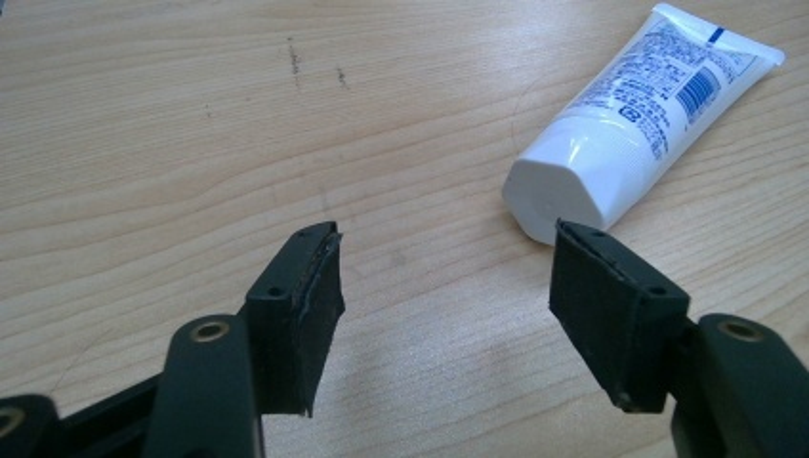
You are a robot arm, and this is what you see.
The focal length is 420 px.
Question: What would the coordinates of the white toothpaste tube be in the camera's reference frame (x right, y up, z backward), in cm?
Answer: [10.6, 6.2, -15.5]

